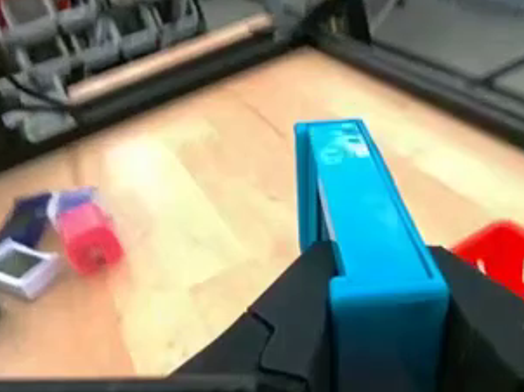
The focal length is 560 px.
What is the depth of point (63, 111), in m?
0.614
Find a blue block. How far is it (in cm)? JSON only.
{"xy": [389, 292], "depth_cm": 7.7}
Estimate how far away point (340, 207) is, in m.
0.097
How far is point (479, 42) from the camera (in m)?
2.664
